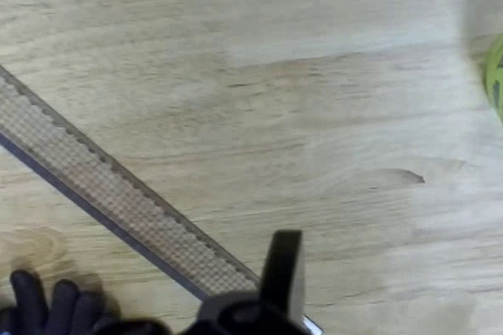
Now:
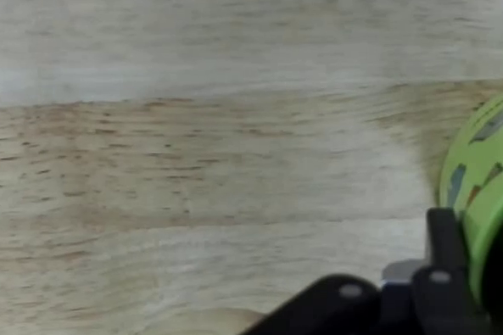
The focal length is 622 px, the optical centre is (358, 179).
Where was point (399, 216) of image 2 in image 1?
[481, 109]
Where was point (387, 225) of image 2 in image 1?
[474, 114]
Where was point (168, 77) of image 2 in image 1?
[350, 41]
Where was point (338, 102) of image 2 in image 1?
[447, 48]
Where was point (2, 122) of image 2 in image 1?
[253, 73]
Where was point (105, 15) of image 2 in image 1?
[314, 9]
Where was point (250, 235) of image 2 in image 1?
[397, 126]
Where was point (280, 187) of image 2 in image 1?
[414, 98]
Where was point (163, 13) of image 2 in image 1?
[347, 5]
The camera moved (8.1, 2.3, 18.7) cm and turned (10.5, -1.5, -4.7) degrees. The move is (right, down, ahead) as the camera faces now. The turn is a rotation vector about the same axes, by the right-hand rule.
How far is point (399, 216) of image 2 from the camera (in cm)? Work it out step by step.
Same point in image 1: (481, 109)
Lens distortion: small
With the camera's turn undone = (481, 109) rotated by (-10.5, 1.5, 4.7) degrees = (498, 234)
Disparity in x = 498 − 399 = 99 px
Pixels from centre = 498 − 358 = 140 px
Depth = (focal length × move right − pixels from centre × move ahead) / disparity = (622 × 8.1 − 140 × 18.7) / 99 = (5038.2 − 2618) / 99 = 2420.2 / 99 = 24.4 cm
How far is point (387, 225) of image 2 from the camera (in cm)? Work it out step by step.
Same point in image 1: (474, 114)
Lens distortion: small
With the camera's turn undone = (474, 114) rotated by (-10.5, 1.5, 4.7) degrees = (491, 239)
Disparity in x = 491 − 387 = 104 px
Pixels from centre = 491 − 358 = 133 px
Depth = (focal length × move right − pixels from centre × move ahead) / disparity = (622 × 8.1 − 133 × 18.7) / 104 = (5038.2 − 2487.1) / 104 = 2551.1 / 104 = 24.5 cm
